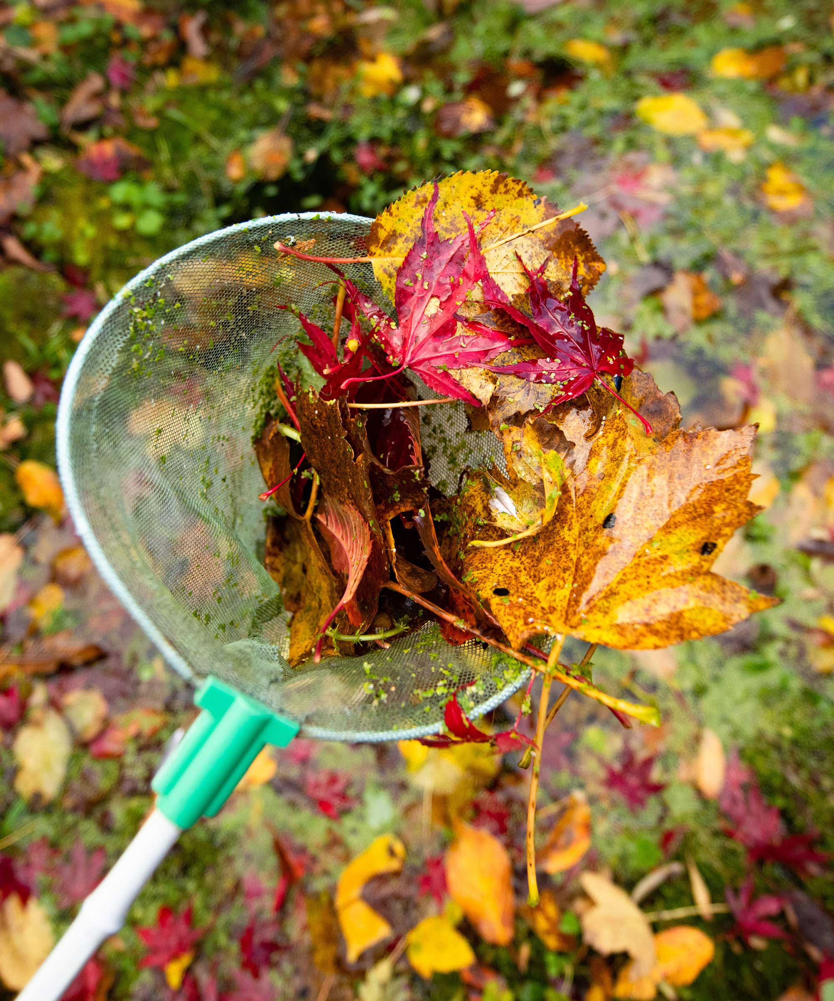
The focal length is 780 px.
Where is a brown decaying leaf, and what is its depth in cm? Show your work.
Location: (623, 533)
Edge pixels: (493, 614), (752, 446)
Size in pixels = √((752 − 493)² + (614 − 446)²) = 309 px
Real size ≈ 10.9 cm
Depth = focal length × real size ÷ size in pixels = 780 × 10.9 ÷ 309 = 27.5 cm
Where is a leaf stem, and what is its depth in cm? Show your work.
Location: (537, 770)
Edge pixels: (528, 904), (557, 634)
Size in pixels = √((557 − 528)² + (904 − 634)²) = 272 px
Real size ≈ 9.1 cm
Depth = focal length × real size ÷ size in pixels = 780 × 9.1 ÷ 272 = 26.1 cm
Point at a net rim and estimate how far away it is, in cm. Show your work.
Location: (95, 544)
Edge pixels: (107, 303), (327, 740)
Size in pixels = √((327 − 107)² + (740 − 303)²) = 489 px
Real size ≈ 18.1 cm
Depth = focal length × real size ÷ size in pixels = 780 × 18.1 ÷ 489 = 28.9 cm
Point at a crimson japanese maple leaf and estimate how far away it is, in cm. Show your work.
Location: (560, 339)
Edge pixels: (486, 275), (650, 426)
Size in pixels = √((650 − 486)² + (426 − 275)²) = 223 px
Real size ≈ 8.4 cm
Depth = focal length × real size ÷ size in pixels = 780 × 8.4 ÷ 223 = 29.4 cm
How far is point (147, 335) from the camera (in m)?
0.316
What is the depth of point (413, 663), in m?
0.329
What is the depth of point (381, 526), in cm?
29.4
